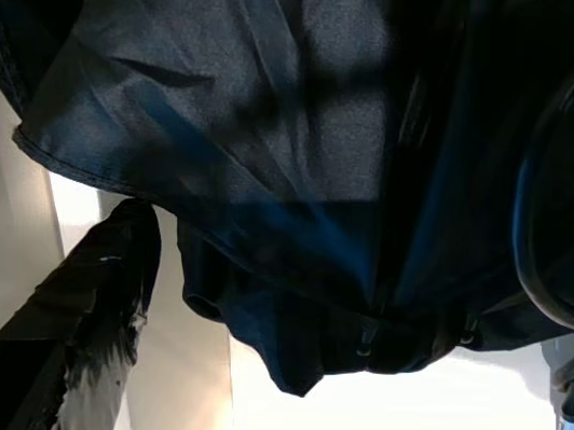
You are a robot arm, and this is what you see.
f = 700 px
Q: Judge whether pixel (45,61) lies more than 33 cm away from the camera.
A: Nope
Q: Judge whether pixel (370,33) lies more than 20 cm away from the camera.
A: Nope
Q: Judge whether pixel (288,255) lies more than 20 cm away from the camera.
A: Nope
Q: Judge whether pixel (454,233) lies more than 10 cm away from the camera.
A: Yep
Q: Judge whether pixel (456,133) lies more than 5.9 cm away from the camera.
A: Yep
